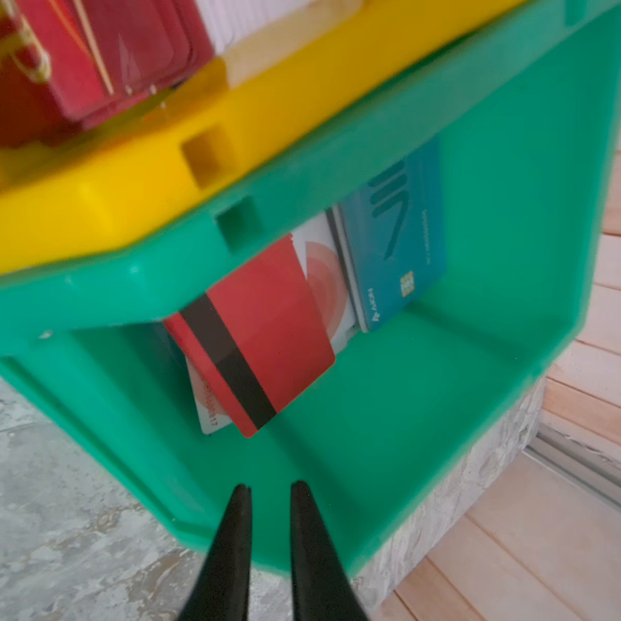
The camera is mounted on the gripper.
Operator: in gripper-cam coordinates, is the green plastic bin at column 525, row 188 an up move or a down move?
Robot: Up.
Operator: Along the line the hand is pointing, how far ahead of the fingertips does the green plastic bin lie? Measure in centimetres.
Robot: About 6.8 cm.
Operator: Lateral shift needed to align the end effector with the green plastic bin? Measure in centimetres.
Robot: 9.5 cm right.
